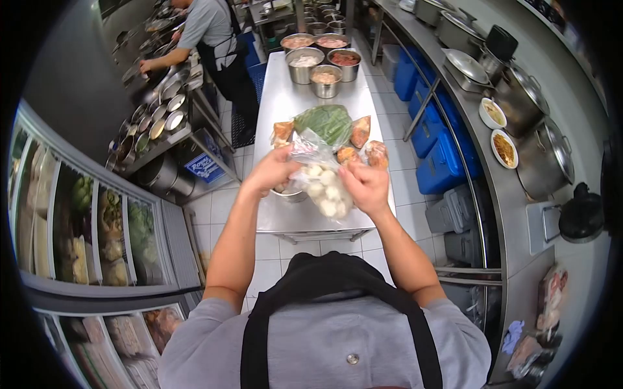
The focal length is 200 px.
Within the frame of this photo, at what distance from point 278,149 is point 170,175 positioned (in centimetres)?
134.0

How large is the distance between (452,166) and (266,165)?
1112 millimetres

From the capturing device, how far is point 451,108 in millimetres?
955

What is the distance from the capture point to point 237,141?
1.77 meters

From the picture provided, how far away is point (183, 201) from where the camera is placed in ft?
5.03

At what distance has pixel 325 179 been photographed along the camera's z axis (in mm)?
366

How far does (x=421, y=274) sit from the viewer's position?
1.063 feet

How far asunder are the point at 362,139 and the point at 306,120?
0.698 ft

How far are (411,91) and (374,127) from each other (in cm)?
121.2

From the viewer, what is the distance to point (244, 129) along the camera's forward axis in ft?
5.86

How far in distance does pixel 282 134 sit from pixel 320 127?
5.43 inches

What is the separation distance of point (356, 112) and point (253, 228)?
26.22 inches

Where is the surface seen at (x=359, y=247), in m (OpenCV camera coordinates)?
(0.339, 0.462, 1.410)

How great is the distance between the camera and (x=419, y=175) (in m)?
1.53

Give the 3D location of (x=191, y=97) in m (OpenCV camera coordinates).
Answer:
(-0.729, -0.523, 0.934)

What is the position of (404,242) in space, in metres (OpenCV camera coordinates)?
(0.176, 0.111, 0.348)

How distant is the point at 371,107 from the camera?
808 millimetres

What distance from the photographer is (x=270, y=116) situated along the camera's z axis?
92.10 inches
